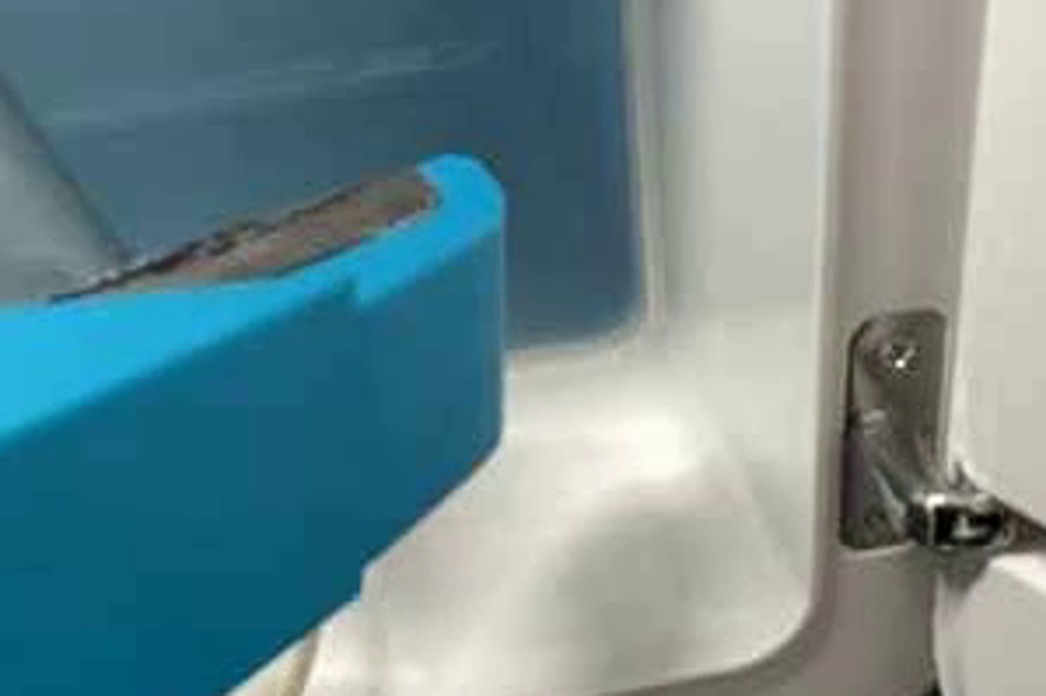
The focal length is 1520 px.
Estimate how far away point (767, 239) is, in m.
0.192
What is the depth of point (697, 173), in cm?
21.7
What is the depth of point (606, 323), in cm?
26.4
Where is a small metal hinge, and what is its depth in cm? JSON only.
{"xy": [900, 494], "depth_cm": 18.2}
